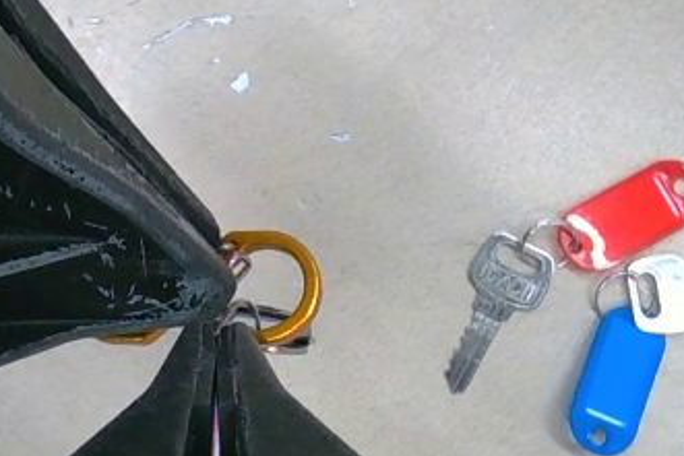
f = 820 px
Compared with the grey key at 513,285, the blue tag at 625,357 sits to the right in the photo.
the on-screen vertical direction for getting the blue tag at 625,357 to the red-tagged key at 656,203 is up
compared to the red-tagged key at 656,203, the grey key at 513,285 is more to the left in this shot.
